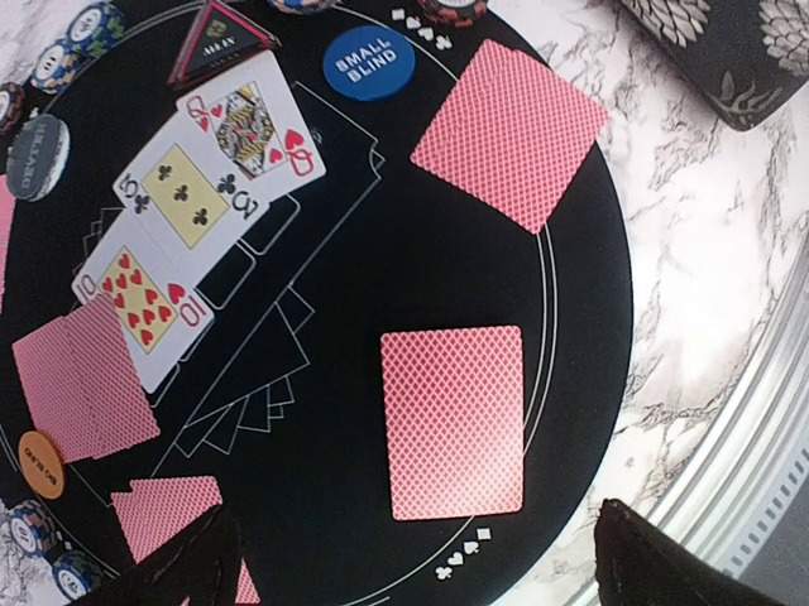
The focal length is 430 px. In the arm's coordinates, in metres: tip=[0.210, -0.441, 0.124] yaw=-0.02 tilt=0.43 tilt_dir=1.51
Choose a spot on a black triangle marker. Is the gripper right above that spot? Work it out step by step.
Black triangle marker: at (220, 38)
Where the gripper would land: (412, 422)
Gap right in the image ≈ -0.109 m
Gap up in the image ≈ 0.215 m
Image right, in the arm's axes = (cos(yaw), sin(yaw)) = (cos(-0.02), sin(-0.02)) = (1.000, -0.020)
Image up, in the arm's axes = (-sin(yaw), cos(yaw)) = (0.020, 1.000)
Move = gap right × image right + gap up × image up = -0.109 × (1.000, -0.020) + 0.215 × (0.020, 1.000) = (-0.105, 0.217) m
Target = tip + move = (0.210, -0.441) + (-0.105, 0.217) = (0.105, -0.224) m
Length of the move = √((-0.105)² + 0.217²) = 0.241 m
Lined up (within 0.02 m)? 0.241 ≥ 0.02, so no
